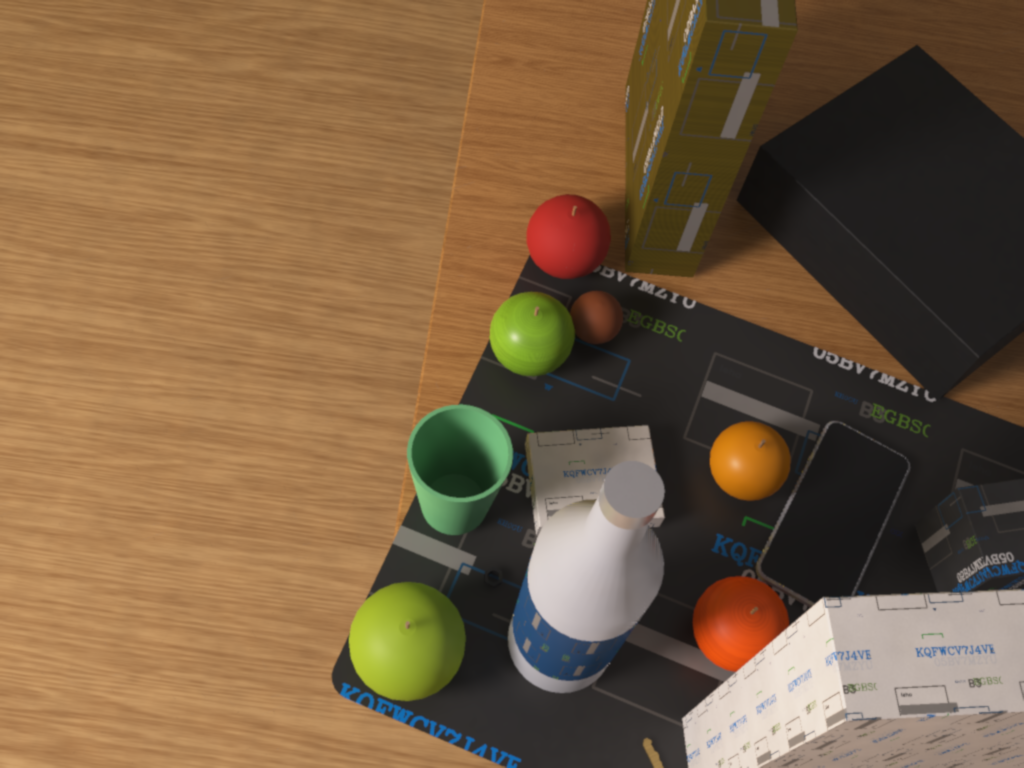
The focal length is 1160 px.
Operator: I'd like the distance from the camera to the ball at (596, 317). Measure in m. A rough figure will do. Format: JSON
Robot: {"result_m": 0.91}
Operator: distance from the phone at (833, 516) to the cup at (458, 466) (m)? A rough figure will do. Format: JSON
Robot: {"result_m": 0.29}
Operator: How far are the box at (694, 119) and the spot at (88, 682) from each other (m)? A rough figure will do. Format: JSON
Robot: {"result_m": 1.19}
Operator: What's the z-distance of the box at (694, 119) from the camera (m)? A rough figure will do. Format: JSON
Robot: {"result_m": 0.80}
